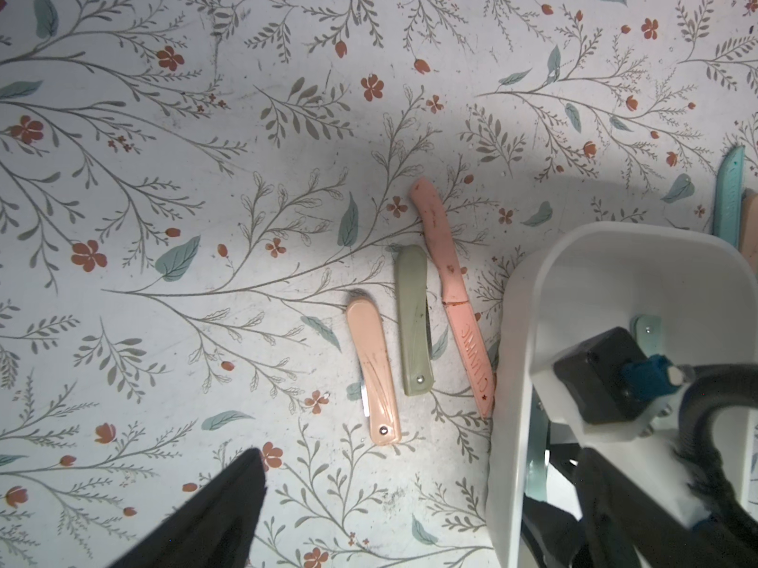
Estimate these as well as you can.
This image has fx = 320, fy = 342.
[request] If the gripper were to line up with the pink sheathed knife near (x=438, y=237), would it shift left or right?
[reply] right
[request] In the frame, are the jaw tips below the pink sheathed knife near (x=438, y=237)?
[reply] yes
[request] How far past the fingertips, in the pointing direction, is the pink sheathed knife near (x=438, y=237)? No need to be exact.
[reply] 6 in
